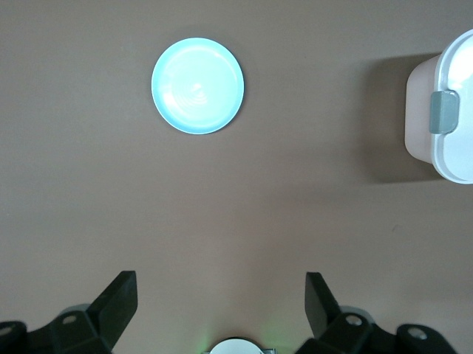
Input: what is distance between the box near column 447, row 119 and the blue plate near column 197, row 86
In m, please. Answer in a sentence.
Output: The real-world distance between the box near column 447, row 119 and the blue plate near column 197, row 86 is approximately 0.440 m.
